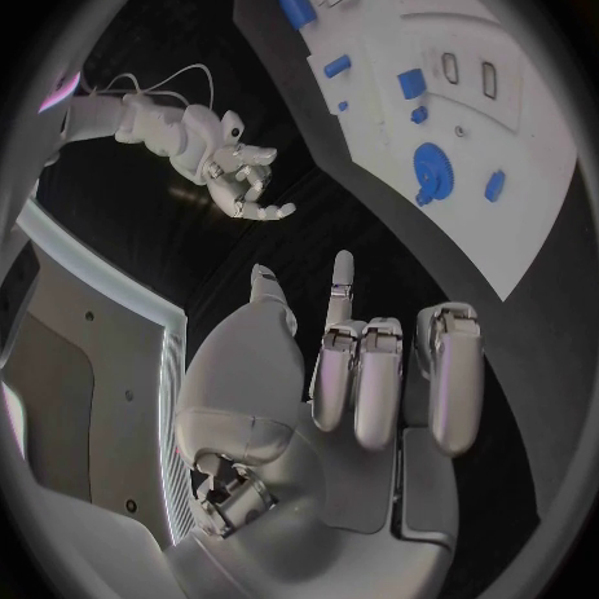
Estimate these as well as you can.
How much distance separates the camera from point (171, 241) in inches? Just the number.
Answer:
44.4
Between point (450, 247) and point (417, 132), how far is it in inches? Just the number.
Answer:
5.9
i need the depth for point (177, 251)
(Unit: inches) Just the number.
Answer:
49.1
What is the distance between the camera and point (386, 273) in inches? Just the number.
Answer:
24.6
Please compute the straight-line distance between point (427, 263) and point (392, 168). (Unit: inches) Just the number.
Answer:
6.3
Give me the depth of point (392, 168). (Unit: inches) Just the number.
Answer:
9.9
For this image, determine the depth of point (417, 132). (Unit: inches) Just the number.
Answer:
5.9
How far is it from point (386, 273) over to point (171, 241) in inches? Just the number.
Answer:
57.1
